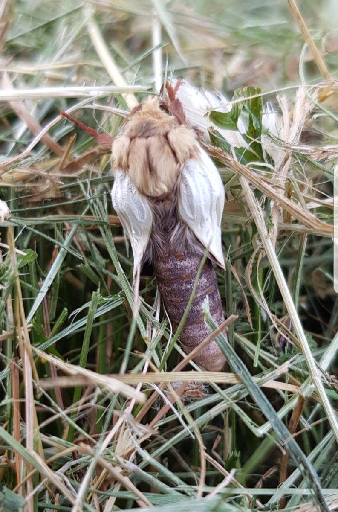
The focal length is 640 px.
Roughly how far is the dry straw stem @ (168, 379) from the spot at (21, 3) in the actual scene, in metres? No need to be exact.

0.09m

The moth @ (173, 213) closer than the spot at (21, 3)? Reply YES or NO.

YES

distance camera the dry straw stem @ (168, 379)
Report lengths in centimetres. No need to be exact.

That's 9cm.

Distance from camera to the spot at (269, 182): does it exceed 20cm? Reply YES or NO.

NO

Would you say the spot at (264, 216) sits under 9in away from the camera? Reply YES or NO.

YES

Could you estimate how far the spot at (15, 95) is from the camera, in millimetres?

Roughly 113mm.

